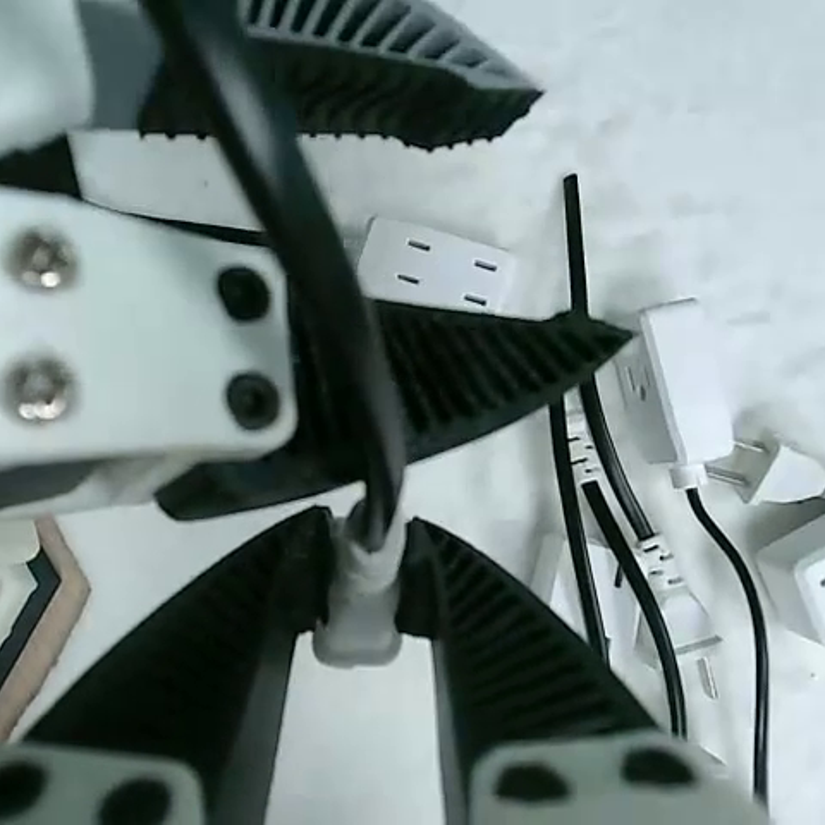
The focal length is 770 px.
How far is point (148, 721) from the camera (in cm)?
8.2
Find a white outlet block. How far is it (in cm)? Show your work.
Position in the image: (409, 265)
Opposite edges: (361, 254), (510, 284)
Size in pixels = √((510 − 361)² + (284 − 254)²) = 152 px
Actual size ≈ 5.0 cm
Distance from the camera = focal length × actual size ÷ size in pixels = 770 × 5.0 ÷ 152 = 25.3 cm
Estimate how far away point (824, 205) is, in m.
0.26
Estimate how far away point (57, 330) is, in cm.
7.2
